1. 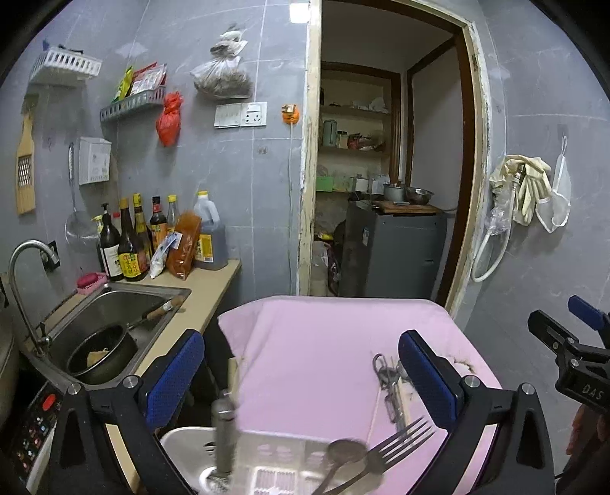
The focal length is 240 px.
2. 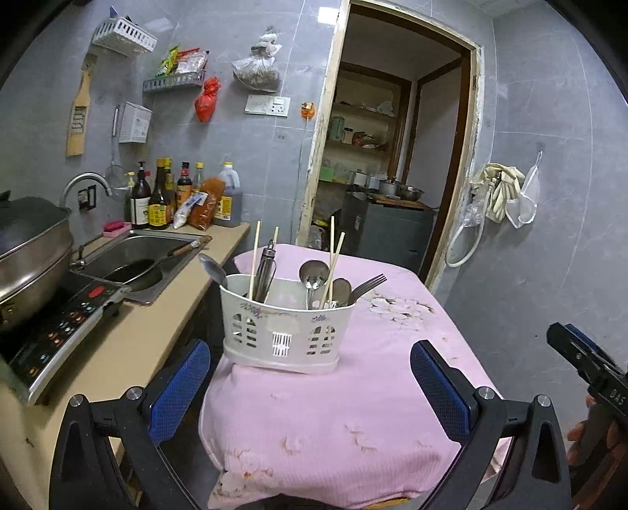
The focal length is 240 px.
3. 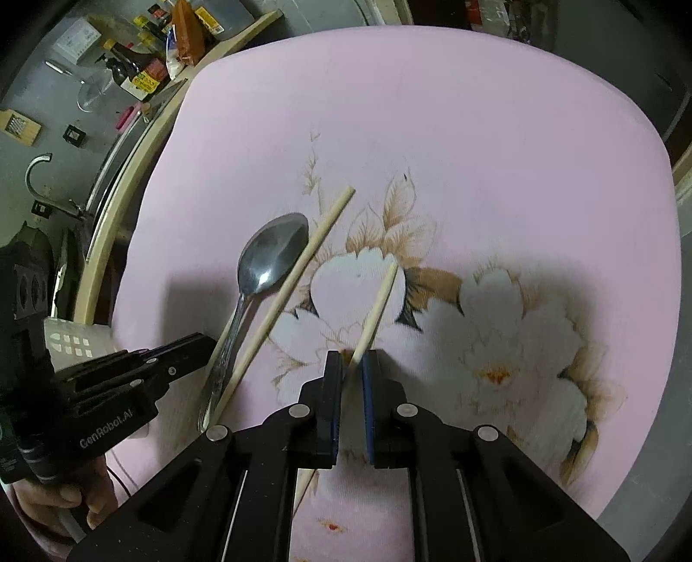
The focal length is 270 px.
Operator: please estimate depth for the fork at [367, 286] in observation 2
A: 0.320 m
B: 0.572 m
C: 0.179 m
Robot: A: 0.320 m
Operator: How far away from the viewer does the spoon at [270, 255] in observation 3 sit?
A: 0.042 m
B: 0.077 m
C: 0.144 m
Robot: C: 0.144 m
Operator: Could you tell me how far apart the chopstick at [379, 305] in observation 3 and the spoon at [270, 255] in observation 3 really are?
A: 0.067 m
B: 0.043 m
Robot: A: 0.067 m
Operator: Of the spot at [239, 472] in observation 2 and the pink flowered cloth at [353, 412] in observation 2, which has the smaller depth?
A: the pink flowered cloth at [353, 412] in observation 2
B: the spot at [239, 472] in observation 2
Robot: B: the spot at [239, 472] in observation 2
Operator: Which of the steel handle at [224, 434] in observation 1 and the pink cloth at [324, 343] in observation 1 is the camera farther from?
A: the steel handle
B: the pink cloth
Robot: B: the pink cloth
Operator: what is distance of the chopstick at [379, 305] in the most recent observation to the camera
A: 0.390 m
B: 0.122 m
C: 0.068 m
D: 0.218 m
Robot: B: 0.122 m
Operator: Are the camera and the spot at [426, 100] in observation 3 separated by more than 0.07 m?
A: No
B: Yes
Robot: B: Yes
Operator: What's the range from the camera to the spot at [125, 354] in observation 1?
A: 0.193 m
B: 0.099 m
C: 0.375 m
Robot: C: 0.375 m
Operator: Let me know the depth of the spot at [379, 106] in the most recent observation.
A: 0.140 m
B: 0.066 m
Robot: A: 0.140 m
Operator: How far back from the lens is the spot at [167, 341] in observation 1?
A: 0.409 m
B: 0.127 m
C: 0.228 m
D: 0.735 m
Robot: A: 0.409 m
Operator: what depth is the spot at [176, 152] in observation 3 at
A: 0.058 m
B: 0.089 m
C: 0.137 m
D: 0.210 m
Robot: D: 0.210 m
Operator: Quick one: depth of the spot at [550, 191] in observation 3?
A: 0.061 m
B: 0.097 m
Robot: B: 0.097 m
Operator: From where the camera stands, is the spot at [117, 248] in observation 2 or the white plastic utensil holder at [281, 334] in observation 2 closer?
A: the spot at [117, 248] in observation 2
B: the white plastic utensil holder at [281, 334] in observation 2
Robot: B: the white plastic utensil holder at [281, 334] in observation 2
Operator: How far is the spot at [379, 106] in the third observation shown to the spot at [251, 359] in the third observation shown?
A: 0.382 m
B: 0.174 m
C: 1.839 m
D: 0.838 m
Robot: B: 0.174 m
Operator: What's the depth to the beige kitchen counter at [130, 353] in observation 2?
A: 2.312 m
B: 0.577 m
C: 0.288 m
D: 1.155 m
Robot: C: 0.288 m
